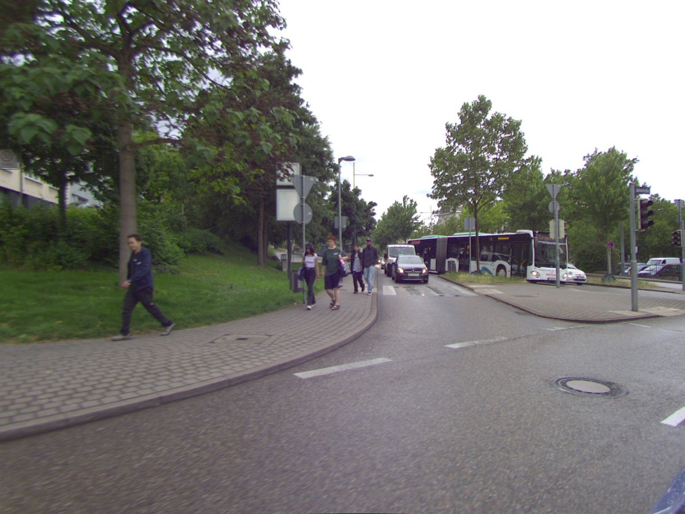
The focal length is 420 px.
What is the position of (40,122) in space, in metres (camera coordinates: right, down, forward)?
(-4.28, -1.84, 6.21)

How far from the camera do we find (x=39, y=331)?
6.81m

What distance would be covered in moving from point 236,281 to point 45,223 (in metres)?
6.24

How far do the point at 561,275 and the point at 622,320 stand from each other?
14.0 m

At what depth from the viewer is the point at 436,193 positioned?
22930 millimetres

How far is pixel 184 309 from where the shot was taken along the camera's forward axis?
9.13 m

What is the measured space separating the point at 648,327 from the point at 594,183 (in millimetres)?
20360

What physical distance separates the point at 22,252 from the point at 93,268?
6.39 ft

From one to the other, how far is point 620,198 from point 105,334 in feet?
87.7

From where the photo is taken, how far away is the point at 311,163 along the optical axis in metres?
23.8

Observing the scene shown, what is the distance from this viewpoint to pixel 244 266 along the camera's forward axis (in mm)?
22824

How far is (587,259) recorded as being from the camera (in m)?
39.8

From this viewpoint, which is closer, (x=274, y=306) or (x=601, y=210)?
(x=274, y=306)

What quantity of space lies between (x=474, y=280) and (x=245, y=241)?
1227 inches

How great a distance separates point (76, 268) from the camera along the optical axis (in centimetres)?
1314

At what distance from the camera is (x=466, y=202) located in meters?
25.3

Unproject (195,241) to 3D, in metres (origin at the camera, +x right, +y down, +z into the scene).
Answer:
(-7.77, -0.78, 22.90)

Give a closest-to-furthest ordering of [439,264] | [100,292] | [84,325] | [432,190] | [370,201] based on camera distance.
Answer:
1. [84,325]
2. [100,292]
3. [432,190]
4. [439,264]
5. [370,201]

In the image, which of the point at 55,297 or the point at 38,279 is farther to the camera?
the point at 38,279

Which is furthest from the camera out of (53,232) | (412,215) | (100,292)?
(412,215)

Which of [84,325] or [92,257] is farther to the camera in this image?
[92,257]

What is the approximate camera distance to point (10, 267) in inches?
460

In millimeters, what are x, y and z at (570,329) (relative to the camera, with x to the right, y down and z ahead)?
(4639, 1415, 8445)
